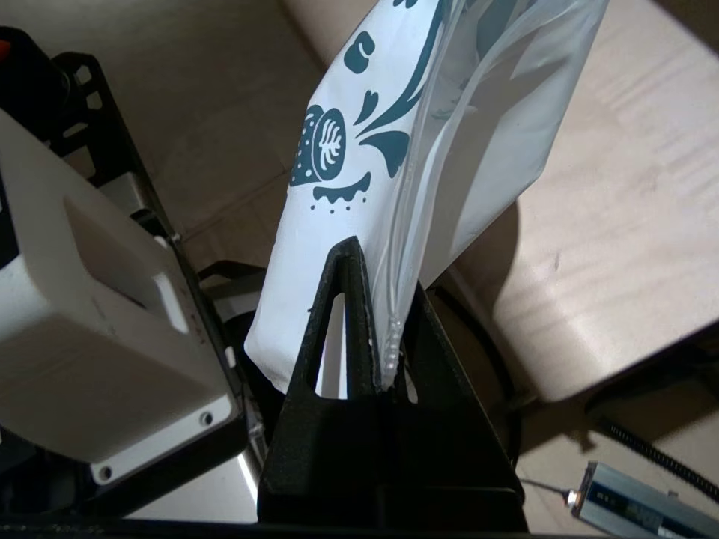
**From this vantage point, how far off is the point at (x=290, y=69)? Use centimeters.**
Somewhere near 138.9 cm.

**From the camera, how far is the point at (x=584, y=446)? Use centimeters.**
The point at (x=584, y=446) sits about 91.9 cm away.

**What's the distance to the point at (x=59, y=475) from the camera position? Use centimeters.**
It's about 40.3 cm away.

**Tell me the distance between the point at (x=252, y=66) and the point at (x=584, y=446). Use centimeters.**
Estimated: 128.6 cm.

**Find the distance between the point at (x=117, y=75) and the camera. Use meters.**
It's about 1.524 m away.

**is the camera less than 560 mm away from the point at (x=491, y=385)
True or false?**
False

